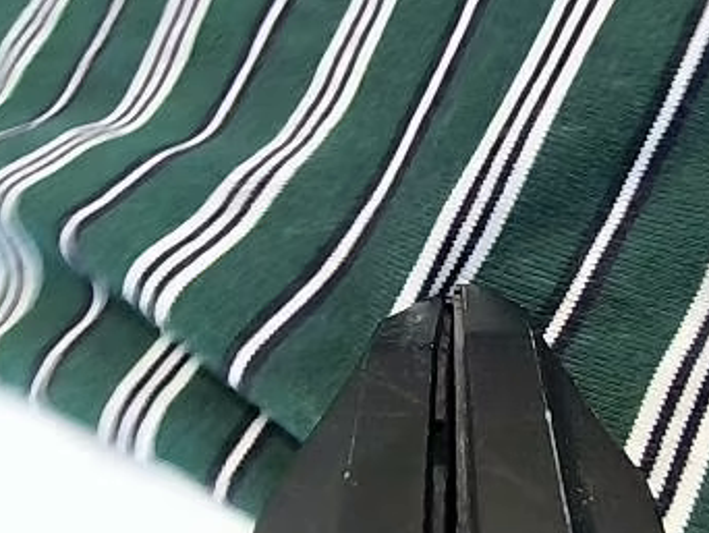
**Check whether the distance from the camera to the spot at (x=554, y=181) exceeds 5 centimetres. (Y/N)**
Y

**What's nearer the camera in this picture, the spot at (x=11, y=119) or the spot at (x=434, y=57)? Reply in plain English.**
Between the spot at (x=434, y=57) and the spot at (x=11, y=119), the nearer to the camera turns out to be the spot at (x=434, y=57).

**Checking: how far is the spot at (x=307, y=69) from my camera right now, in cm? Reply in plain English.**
The depth of the spot at (x=307, y=69) is 13.2 centimetres.

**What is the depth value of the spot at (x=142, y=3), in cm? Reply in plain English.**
In this image, the depth of the spot at (x=142, y=3) is roughly 16.5 centimetres.

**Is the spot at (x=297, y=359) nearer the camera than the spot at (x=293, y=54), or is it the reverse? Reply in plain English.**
Of the two, the spot at (x=297, y=359) and the spot at (x=293, y=54), the one nearest the camera is the spot at (x=297, y=359).

